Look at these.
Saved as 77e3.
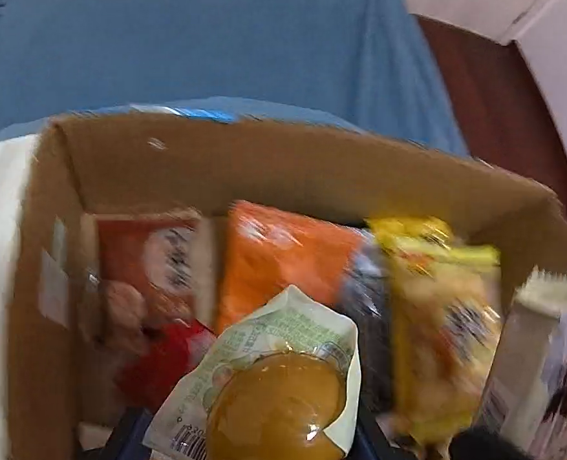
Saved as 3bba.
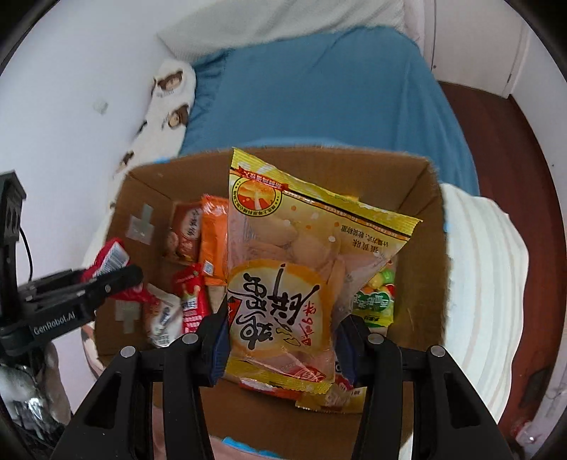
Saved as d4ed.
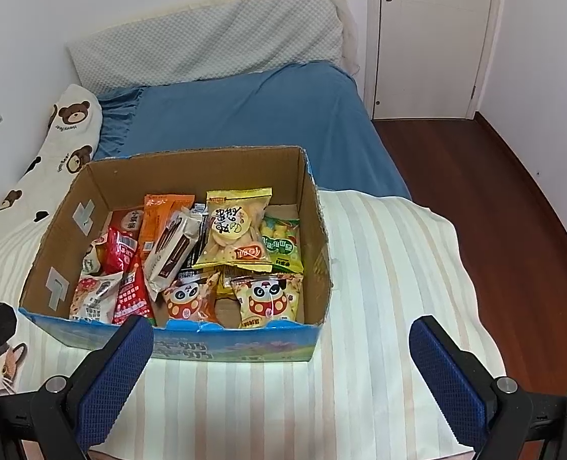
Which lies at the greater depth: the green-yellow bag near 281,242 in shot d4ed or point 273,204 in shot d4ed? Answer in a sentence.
That's point 273,204 in shot d4ed.
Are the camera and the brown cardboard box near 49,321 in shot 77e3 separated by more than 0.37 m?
no
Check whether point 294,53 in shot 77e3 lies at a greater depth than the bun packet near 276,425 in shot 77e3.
yes
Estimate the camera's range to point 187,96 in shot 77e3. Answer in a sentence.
The depth is 0.690 m.
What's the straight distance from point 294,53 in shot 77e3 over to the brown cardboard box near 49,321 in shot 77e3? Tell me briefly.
Close to 0.743 m.
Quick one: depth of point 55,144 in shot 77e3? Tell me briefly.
0.154 m.
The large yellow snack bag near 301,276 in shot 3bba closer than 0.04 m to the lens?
no
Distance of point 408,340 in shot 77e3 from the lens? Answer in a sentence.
I'd estimate 0.225 m.
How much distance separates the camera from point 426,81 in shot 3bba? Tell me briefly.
About 0.534 m.
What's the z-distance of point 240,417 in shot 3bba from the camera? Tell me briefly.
0.155 m.
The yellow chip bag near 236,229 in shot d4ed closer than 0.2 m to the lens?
no
